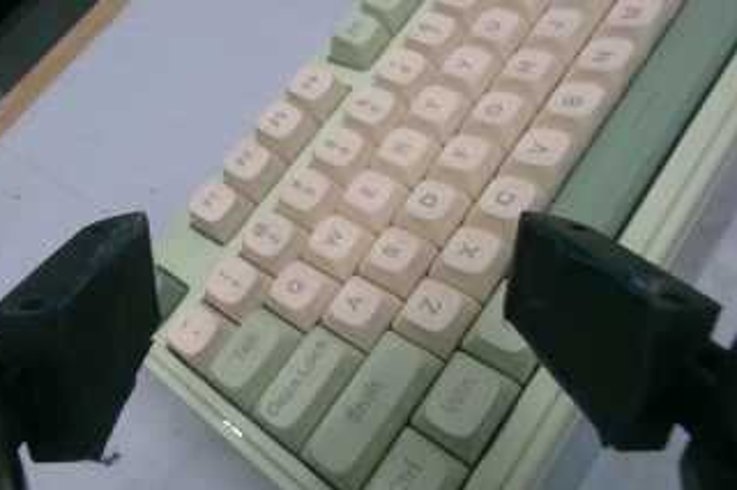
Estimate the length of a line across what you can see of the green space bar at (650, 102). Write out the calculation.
Real size ≈ 1.8 cm
Edges: (630, 89), (686, 126)
Size in the image = √((686 - 630)² + (126 - 89)²) = 67 px
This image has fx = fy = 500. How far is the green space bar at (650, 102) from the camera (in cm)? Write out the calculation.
Depth = focal length · real size / size in the image = 500 · 1.8 / 67 = 13.4 cm
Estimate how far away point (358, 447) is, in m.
0.120
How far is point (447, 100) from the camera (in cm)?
16.2
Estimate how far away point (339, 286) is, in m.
0.150
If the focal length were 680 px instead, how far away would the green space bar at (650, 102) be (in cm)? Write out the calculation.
Depth = focal length · real size / size in the image = 680 · 1.8 / 67 = 18.3 cm
